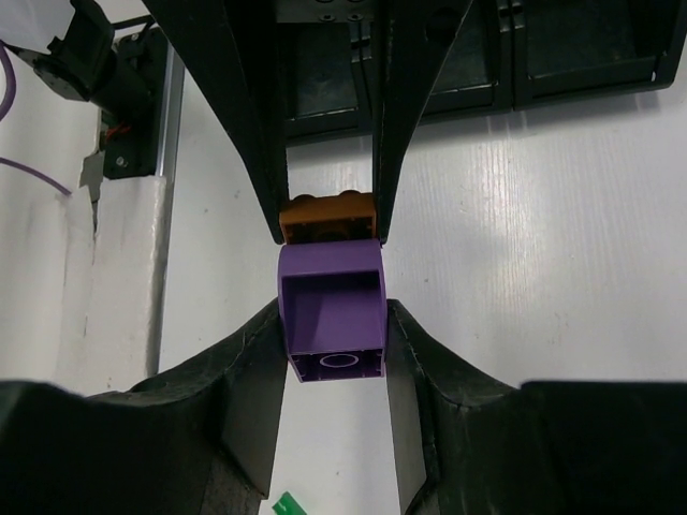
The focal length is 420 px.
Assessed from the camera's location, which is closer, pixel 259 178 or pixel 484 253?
pixel 259 178

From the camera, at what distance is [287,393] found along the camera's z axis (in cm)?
39.0

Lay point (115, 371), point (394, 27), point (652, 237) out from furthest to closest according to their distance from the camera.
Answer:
point (115, 371) > point (652, 237) > point (394, 27)

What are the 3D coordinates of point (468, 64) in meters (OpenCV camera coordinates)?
(0.113, -0.184, 0.405)

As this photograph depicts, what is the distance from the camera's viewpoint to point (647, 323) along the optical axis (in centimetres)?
32.2

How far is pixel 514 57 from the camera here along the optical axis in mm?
331

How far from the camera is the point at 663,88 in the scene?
355 millimetres

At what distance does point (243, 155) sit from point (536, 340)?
30.3 centimetres

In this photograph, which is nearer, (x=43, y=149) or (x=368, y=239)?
(x=368, y=239)

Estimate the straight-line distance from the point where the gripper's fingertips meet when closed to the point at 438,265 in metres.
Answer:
0.243

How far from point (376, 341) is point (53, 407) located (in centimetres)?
9.8

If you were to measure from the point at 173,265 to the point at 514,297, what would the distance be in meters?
0.348

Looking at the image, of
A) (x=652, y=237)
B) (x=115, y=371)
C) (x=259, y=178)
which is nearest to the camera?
(x=259, y=178)

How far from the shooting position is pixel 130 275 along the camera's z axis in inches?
18.30

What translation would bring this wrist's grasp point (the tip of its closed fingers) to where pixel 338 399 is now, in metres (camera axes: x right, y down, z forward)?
(-0.006, 0.111, 0.227)

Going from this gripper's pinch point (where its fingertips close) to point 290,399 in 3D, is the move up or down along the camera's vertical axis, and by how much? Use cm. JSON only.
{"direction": "down", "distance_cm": 11.5}

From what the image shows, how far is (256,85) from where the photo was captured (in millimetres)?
111

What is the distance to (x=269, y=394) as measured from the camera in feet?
0.357

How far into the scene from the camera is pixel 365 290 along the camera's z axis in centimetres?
13.3

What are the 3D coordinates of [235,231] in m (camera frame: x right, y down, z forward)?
(-0.123, -0.025, 0.445)

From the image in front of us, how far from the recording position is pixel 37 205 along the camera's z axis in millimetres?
548

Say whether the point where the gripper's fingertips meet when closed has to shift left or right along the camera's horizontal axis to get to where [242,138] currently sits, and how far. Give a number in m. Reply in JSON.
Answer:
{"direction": "left", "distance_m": 0.025}

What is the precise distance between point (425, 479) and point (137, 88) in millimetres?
539

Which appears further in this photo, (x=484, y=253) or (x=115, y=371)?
(x=115, y=371)

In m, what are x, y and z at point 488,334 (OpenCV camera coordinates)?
(0.115, 0.066, 0.353)

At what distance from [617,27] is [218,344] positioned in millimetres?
444

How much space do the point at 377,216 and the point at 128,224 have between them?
0.433 metres
